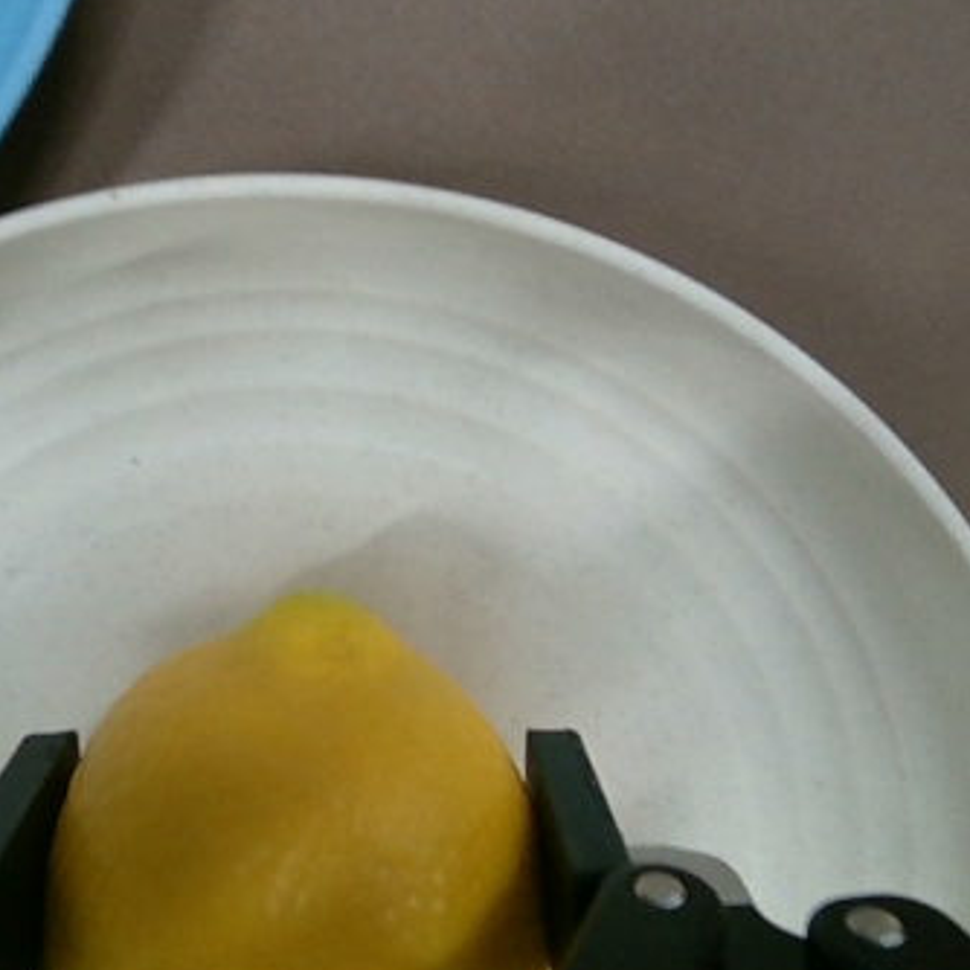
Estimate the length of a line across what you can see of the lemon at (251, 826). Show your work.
Physical size ~ 5.5 cm
Opposite edges: (59, 826), (530, 826)
Size in pixels = 530 - 59 = 471 px
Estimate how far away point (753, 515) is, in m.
0.151
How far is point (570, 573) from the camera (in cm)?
16.1
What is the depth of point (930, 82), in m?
0.162
